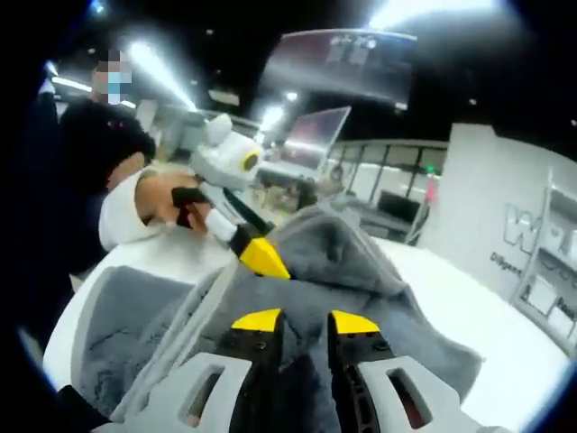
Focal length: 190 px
please estimate depth for the spot at x=392, y=149
a: 12.1ft b: 18.2ft
Answer: a
Please report the distance between the lens and the spot at x=168, y=262.
a: 0.6ft b: 3.2ft c: 1.8ft d: 1.1ft
Answer: a
Between the spot at x=356, y=210 and the spot at x=159, y=271, what's closest to the camera?
a: the spot at x=356, y=210 b: the spot at x=159, y=271
Answer: b
Estimate how far the spot at x=356, y=210 lies from the spot at x=392, y=149 in the physical scene.
a: 4.5ft b: 14.9ft c: 8.2ft d: 26.9ft
Answer: c
What's the depth to the spot at x=432, y=162?
a: 4.4ft b: 9.3ft c: 19.5ft
Answer: b
Guess how far the spot at x=233, y=186 is from the lens.
a: 0.7ft b: 1.4ft c: 0.4ft
Answer: a
For this image, determine the depth of the spot at x=435, y=160.
a: 4.5ft b: 18.1ft c: 9.1ft
Answer: c
